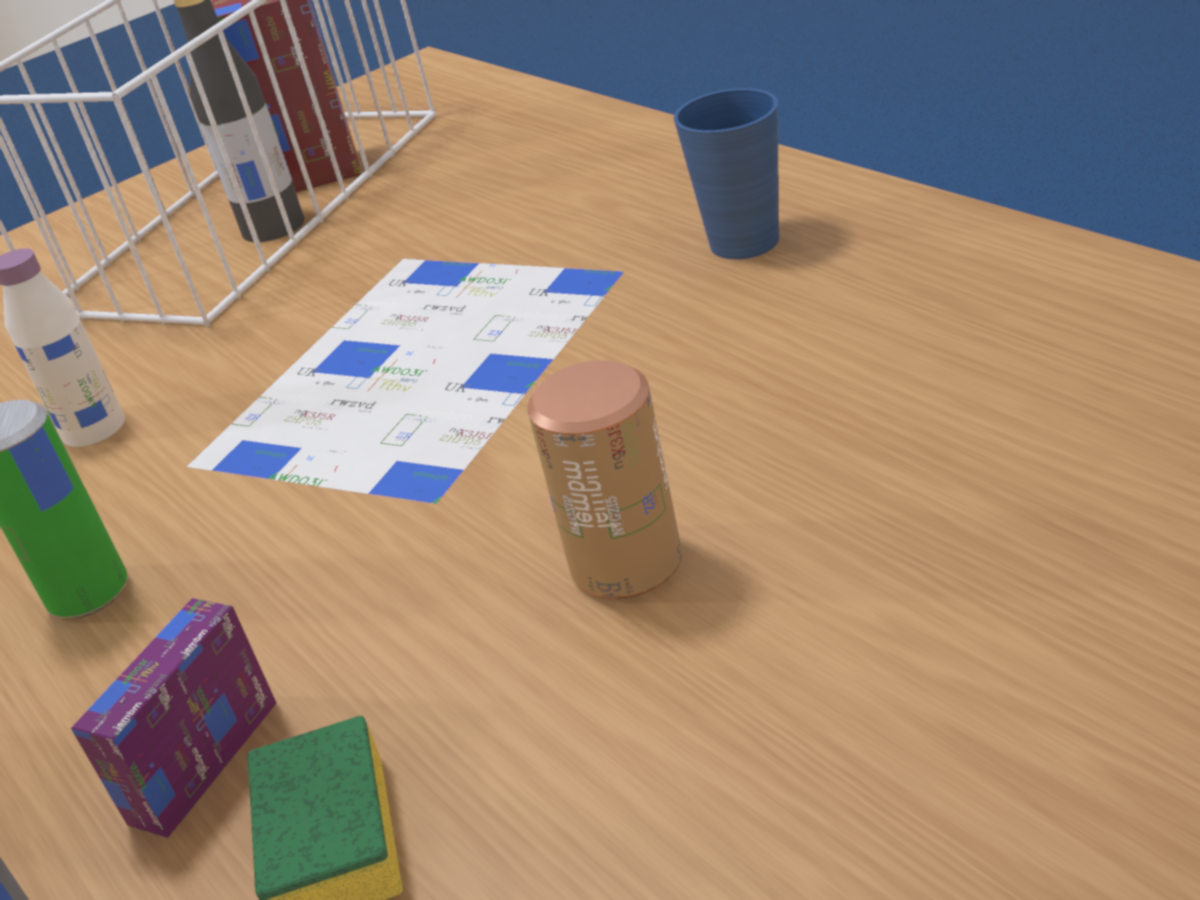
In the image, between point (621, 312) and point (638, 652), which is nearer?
point (638, 652)

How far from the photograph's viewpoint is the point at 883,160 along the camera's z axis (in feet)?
10.325

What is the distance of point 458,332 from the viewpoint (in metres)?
1.072

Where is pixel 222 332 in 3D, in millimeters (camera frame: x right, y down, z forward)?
(-309, -96, 1147)

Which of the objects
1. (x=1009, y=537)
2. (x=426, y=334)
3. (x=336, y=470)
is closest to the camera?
(x=1009, y=537)

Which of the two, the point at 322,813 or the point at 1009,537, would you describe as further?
the point at 1009,537

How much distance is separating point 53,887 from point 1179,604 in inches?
22.79

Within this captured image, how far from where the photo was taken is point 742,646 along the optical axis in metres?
0.739

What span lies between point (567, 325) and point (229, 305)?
321 millimetres

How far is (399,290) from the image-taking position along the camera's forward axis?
3.766ft

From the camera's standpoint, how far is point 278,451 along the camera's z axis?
3.222 feet

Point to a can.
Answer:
(606,477)

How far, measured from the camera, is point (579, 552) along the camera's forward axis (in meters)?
0.773

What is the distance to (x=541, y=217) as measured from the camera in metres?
1.210

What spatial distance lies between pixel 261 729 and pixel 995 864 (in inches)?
15.20

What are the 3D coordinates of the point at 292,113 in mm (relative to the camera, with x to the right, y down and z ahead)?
(-289, -316, 1317)

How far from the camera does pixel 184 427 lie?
1034mm

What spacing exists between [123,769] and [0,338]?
663 millimetres

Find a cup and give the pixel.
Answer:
[734,168]
